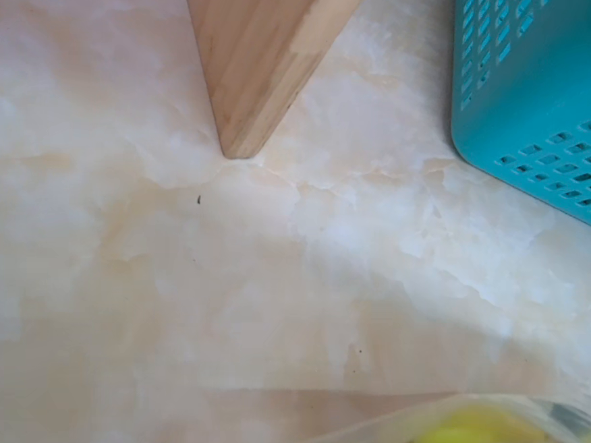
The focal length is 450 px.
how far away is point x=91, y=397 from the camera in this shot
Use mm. The camera is 129mm from point x=91, y=397.
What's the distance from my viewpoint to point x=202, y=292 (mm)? Close to 157mm.
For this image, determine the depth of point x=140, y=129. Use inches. The depth is 6.7in.
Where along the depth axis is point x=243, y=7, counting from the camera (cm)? Somewhere near 15.6cm.
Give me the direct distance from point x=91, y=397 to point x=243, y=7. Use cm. They're about 12.7cm apart.
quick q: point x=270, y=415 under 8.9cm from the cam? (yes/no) No.
